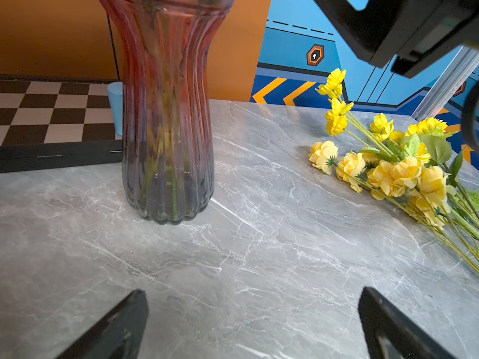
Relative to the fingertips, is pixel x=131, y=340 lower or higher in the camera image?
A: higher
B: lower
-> B
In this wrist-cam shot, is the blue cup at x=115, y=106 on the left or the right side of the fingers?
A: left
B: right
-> A
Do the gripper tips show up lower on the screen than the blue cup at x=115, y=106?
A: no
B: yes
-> B
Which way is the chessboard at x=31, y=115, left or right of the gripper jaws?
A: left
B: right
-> A
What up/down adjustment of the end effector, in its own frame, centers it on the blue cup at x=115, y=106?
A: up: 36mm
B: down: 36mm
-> A
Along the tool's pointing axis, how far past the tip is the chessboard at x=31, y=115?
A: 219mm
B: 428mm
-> A
